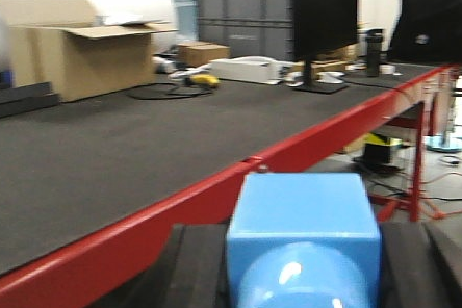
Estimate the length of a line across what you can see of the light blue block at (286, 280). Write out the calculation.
Real size ≈ 2.9 cm
Edge pixels: (228, 280), (379, 280)
Size in pixels = 379 − 228 = 151 px
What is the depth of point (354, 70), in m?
2.519
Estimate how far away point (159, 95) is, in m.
1.717
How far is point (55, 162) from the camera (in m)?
1.052
